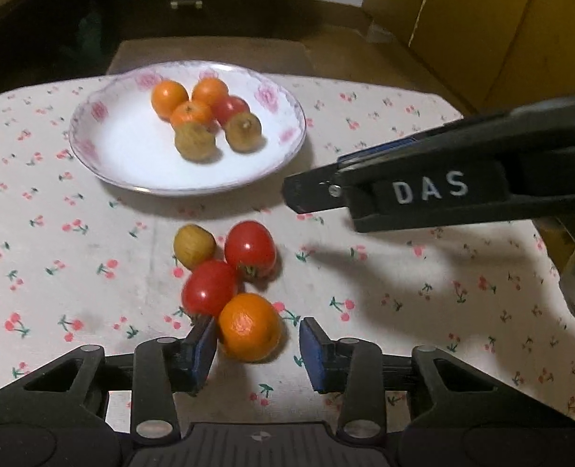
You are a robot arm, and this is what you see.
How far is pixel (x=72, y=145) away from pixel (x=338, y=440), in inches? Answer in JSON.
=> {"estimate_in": 9.3}
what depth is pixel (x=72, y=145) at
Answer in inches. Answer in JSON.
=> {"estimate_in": 8.0}
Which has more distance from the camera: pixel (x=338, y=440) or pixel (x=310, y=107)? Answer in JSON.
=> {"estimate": "pixel (x=310, y=107)"}
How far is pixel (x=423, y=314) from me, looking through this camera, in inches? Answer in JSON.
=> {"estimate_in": 8.4}
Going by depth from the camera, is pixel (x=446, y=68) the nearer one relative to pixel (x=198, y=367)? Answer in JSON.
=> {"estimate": false}
